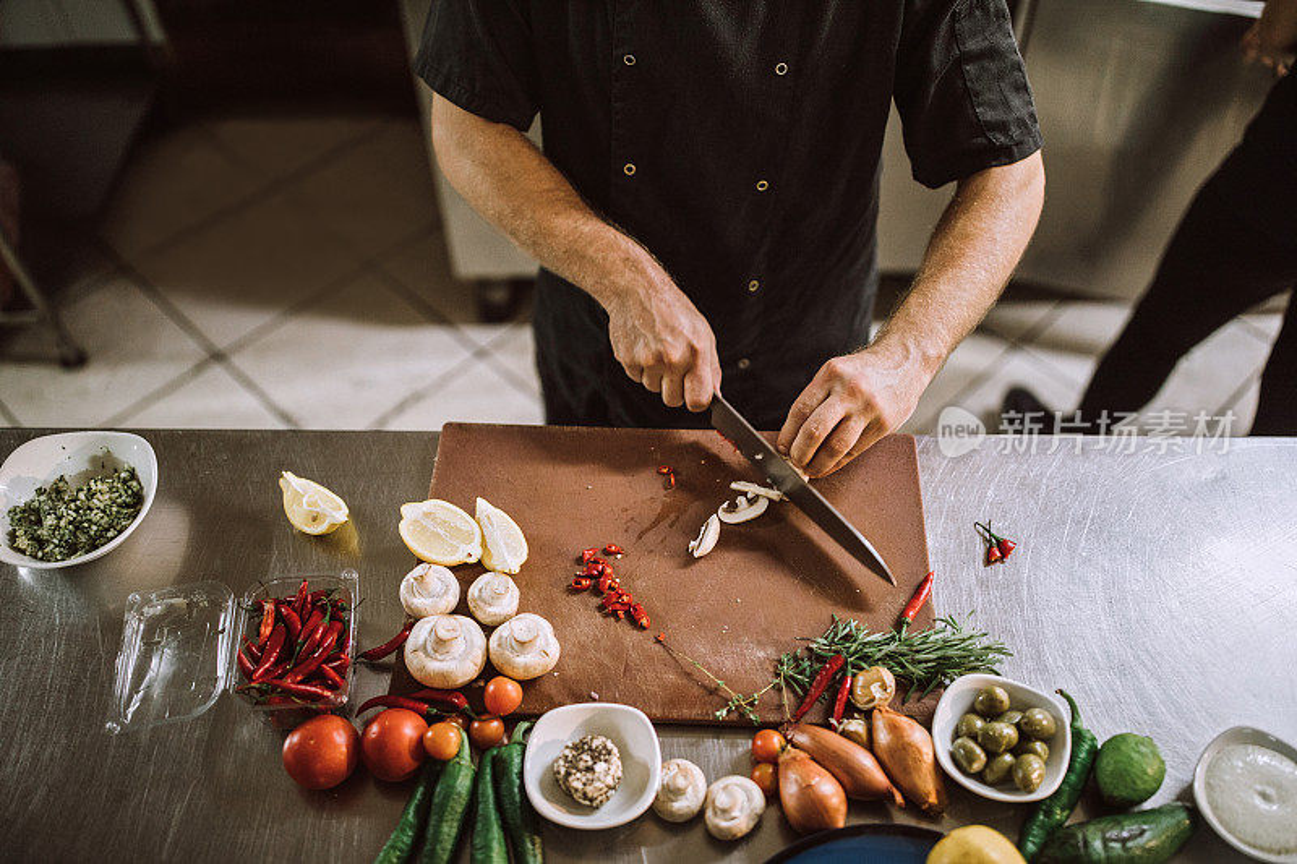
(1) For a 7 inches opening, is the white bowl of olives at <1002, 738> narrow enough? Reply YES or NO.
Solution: YES
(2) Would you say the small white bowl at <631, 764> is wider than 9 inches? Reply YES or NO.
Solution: NO
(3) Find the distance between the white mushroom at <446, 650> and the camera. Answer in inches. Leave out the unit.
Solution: 37.0
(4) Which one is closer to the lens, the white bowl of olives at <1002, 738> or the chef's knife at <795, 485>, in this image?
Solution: white bowl of olives
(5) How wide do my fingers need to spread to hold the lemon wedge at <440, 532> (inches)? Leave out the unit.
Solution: 2.1
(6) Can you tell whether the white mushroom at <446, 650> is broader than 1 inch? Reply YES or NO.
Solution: YES
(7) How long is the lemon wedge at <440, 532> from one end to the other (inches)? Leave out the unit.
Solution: 3.0
